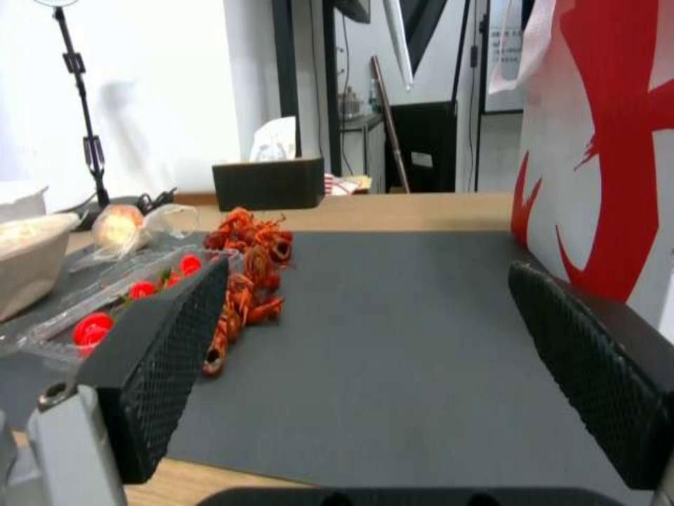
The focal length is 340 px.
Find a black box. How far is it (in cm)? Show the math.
Position in the image: (279, 183)
Edges: (215, 187), (323, 182)
Apparent size = sqrt((323 - 215)^2 + (187 - 182)^2) = 108 px
Real size: about 24.3 cm
Distance = focal length * real size / apparent size = 340 * 24.3 / 108 = 76.5 cm
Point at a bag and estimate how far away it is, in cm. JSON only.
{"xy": [593, 206], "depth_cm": 28.7}
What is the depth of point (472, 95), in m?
2.39
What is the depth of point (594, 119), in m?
0.28
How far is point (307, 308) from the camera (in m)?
0.39
